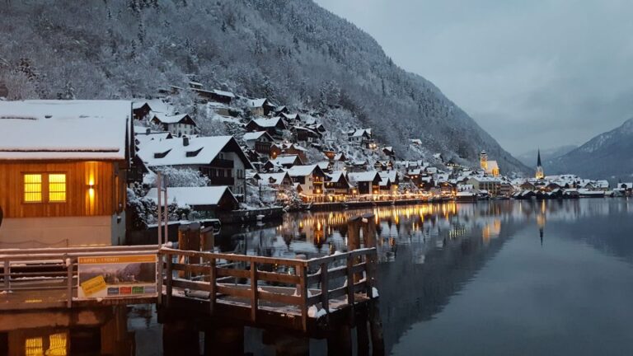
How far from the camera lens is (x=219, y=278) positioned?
17000mm

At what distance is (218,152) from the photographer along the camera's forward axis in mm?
76125

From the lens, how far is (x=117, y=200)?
25.0 meters

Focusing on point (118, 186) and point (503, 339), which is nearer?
point (503, 339)

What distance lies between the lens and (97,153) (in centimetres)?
2159

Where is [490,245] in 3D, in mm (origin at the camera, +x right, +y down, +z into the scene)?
(15770, 6077, 48531)

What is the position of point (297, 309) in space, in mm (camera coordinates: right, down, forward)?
(-484, 3429, 13992)

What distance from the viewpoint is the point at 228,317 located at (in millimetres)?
14516

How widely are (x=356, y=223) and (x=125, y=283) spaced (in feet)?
22.0

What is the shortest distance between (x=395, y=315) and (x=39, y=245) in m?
14.9

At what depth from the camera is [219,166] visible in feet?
255

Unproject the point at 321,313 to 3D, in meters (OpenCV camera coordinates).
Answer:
(0.13, 3.35, 13.27)

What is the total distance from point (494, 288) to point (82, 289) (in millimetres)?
21324

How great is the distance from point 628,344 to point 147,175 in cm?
5152

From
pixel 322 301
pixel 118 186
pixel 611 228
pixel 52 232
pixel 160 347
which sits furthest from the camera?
pixel 611 228

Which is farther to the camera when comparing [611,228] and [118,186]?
[611,228]

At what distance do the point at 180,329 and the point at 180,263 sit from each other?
198cm

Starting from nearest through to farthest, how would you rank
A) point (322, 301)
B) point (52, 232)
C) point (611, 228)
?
point (322, 301) < point (52, 232) < point (611, 228)

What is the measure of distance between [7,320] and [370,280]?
9710mm

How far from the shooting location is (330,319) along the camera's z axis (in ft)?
45.1

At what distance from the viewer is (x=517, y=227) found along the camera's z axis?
70.2 meters

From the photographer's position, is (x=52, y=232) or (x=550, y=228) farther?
(x=550, y=228)

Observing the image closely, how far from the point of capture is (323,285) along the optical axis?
13625mm
